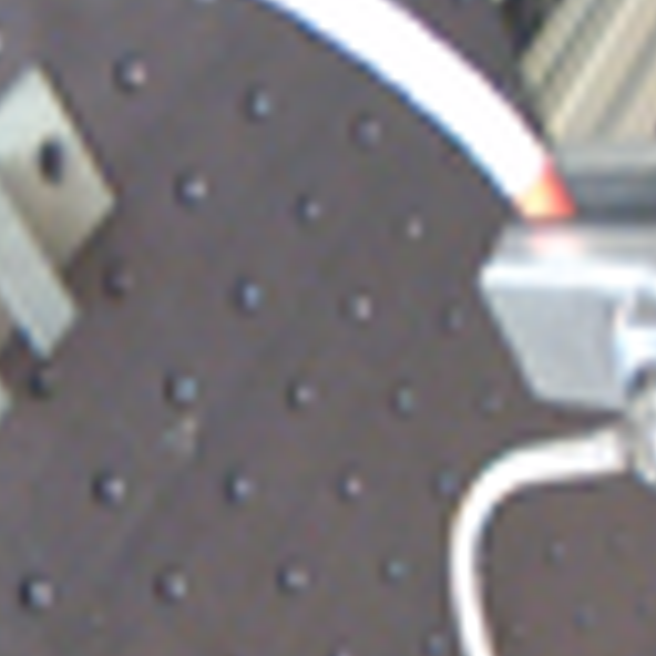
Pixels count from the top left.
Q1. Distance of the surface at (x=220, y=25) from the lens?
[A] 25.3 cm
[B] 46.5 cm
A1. A

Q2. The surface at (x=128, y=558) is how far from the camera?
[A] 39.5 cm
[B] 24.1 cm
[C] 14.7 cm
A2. B

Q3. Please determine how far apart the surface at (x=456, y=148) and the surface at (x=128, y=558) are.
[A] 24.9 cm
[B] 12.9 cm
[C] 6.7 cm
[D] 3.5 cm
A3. B

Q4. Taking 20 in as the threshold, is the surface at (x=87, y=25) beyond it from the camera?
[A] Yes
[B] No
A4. B

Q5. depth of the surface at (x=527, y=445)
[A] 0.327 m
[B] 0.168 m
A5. A

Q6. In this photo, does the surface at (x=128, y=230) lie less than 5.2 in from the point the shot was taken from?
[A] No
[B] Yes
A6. A

